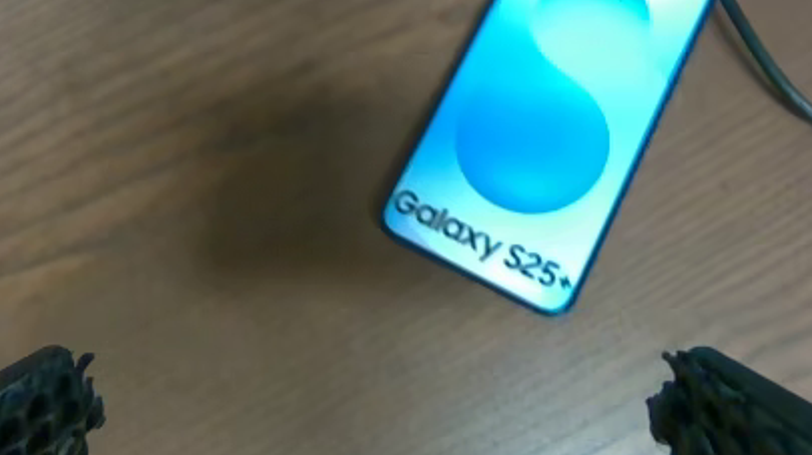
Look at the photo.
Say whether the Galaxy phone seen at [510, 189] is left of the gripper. no
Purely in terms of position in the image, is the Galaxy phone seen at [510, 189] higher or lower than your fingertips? higher
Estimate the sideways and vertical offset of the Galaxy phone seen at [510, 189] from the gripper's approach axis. right 51 millimetres; down 41 millimetres
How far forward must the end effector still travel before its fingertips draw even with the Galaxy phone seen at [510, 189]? approximately 134 millimetres
